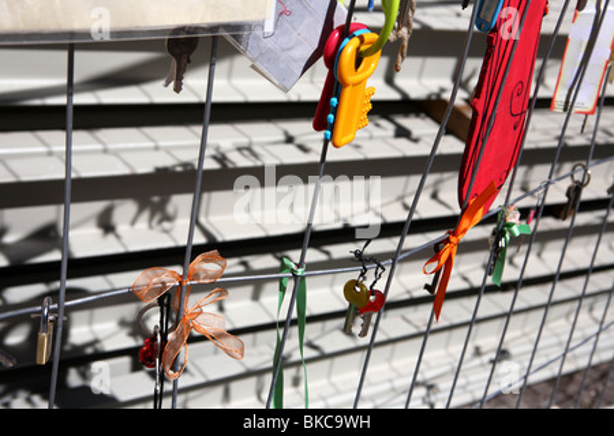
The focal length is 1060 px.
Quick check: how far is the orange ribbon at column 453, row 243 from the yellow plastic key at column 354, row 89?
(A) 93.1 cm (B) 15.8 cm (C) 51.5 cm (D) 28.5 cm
(D)
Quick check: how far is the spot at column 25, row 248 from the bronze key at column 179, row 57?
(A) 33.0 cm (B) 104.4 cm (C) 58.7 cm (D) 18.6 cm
(C)
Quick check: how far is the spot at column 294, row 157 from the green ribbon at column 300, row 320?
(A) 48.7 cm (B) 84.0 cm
(A)
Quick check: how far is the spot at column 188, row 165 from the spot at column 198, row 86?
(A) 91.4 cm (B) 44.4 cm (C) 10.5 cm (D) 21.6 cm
(C)
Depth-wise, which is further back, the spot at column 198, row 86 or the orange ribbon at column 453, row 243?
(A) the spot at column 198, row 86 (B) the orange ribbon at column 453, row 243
(A)
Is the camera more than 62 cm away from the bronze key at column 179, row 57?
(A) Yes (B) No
(A)
